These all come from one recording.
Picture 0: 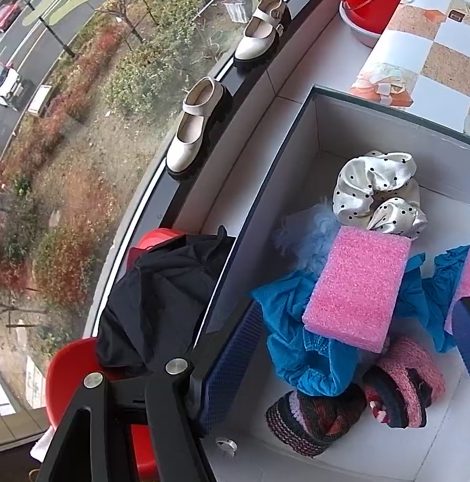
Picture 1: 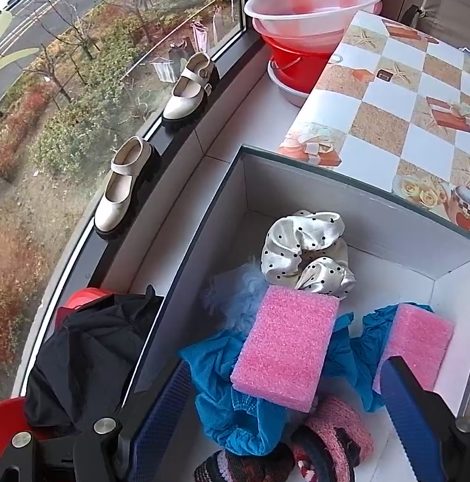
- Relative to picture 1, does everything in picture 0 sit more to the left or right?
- right
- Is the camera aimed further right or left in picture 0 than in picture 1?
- left
